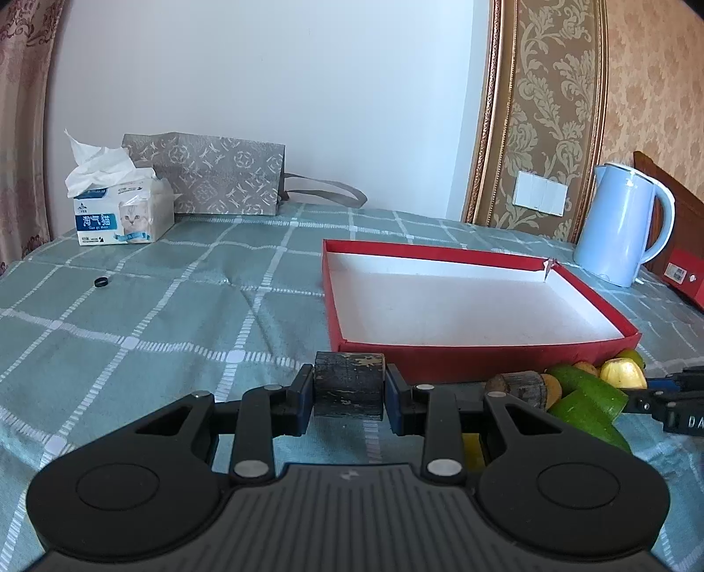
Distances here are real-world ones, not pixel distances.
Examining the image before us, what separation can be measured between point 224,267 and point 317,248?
12.7 centimetres

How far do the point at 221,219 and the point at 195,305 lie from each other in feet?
0.858

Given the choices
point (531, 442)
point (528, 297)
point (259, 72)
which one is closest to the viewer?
point (531, 442)

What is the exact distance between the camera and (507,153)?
0.681 metres

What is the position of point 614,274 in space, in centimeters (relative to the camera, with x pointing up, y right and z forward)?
(3.8, 51.6, 48.9)

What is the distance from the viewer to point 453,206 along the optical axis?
2.611 ft

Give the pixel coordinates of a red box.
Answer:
[678, 273]

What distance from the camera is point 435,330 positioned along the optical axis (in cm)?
27.4

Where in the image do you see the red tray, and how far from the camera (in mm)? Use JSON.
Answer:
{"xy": [440, 357], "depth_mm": 196}

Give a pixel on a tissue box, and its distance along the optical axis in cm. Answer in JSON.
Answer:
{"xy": [123, 216], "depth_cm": 34.4}

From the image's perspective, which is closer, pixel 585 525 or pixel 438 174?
pixel 585 525

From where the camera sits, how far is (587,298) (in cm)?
32.8

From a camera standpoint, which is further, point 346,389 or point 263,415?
point 346,389

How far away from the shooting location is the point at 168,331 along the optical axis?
0.227 metres

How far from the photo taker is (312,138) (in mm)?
734

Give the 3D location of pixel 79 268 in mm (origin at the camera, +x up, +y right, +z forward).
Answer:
(30, -316, 290)

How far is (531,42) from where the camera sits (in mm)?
544

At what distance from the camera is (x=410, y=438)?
174 millimetres

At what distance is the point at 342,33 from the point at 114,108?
64.4 cm

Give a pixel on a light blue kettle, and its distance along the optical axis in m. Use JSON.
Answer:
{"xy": [621, 225], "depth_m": 0.465}

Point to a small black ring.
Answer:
(101, 283)

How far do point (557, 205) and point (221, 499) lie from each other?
3.123 ft

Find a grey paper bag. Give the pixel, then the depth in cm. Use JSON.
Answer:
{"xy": [216, 181], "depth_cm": 47.1}
